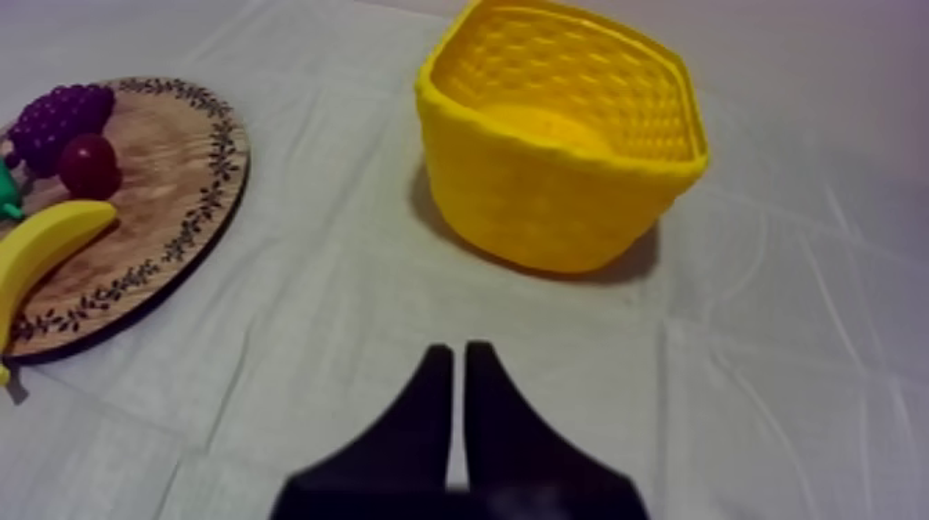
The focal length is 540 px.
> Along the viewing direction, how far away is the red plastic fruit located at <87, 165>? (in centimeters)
30.2 centimetres
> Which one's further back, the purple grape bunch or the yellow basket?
the yellow basket
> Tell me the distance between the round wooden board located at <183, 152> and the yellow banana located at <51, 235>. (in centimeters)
12.9 centimetres
